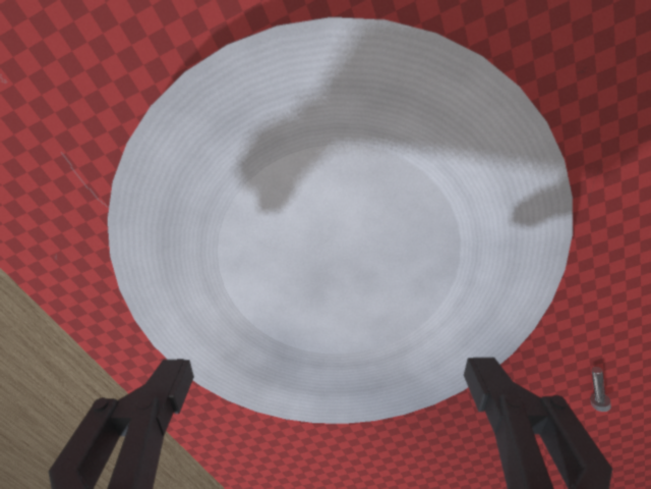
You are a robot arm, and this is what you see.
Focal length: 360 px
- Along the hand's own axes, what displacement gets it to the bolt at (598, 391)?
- 0.18 m to the right, then 0.09 m down, then 0.06 m forward
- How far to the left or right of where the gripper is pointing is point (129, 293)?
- 0.10 m to the left
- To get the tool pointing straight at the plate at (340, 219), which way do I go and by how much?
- 0.01 m to the right, then 0.03 m up
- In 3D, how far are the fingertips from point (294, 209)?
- 0.08 m
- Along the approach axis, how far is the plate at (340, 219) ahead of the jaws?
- 0.07 m
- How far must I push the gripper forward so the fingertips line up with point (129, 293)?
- 0.05 m
